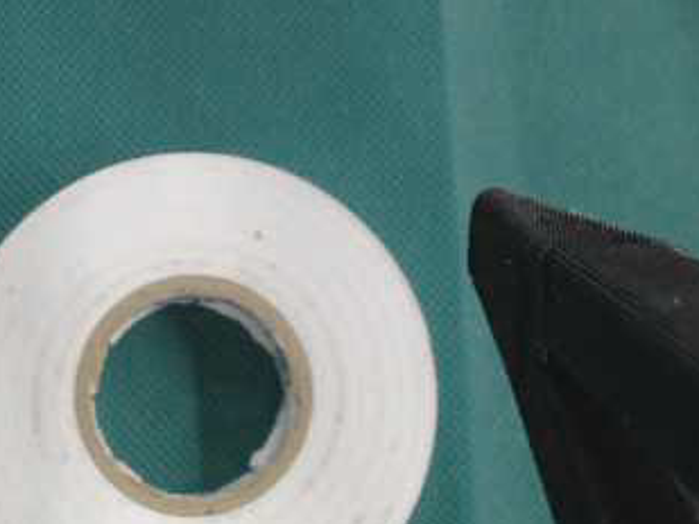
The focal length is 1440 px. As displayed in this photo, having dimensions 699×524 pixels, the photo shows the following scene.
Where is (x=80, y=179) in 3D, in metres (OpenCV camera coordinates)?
(-0.045, -0.014, 0.240)

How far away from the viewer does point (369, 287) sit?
0.748 ft

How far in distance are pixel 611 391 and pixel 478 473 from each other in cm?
12.5

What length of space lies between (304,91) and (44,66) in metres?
0.04

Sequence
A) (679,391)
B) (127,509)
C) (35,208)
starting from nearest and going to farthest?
(679,391) → (127,509) → (35,208)

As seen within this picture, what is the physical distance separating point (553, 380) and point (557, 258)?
1.5cm

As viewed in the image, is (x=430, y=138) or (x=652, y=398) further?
(x=430, y=138)

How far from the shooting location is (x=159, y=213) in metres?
0.22

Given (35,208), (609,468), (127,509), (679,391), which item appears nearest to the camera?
(679,391)

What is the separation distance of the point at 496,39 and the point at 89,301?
0.288ft

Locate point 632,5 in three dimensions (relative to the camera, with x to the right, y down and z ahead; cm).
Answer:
(5.0, -4.6, 26.2)

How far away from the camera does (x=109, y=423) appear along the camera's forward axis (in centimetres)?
23.6

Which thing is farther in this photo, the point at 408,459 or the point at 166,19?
the point at 166,19

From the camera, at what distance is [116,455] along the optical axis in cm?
23.5

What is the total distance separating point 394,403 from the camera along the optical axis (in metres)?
0.23

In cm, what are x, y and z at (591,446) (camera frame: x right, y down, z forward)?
(2.2, 1.7, 13.9)

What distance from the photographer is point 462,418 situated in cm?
24.7

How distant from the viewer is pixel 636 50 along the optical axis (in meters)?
0.26

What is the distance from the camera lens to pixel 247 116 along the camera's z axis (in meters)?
0.25

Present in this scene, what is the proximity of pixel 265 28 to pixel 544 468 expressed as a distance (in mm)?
125

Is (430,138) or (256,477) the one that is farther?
(430,138)

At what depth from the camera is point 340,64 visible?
25.1 cm

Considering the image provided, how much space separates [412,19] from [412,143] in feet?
0.07
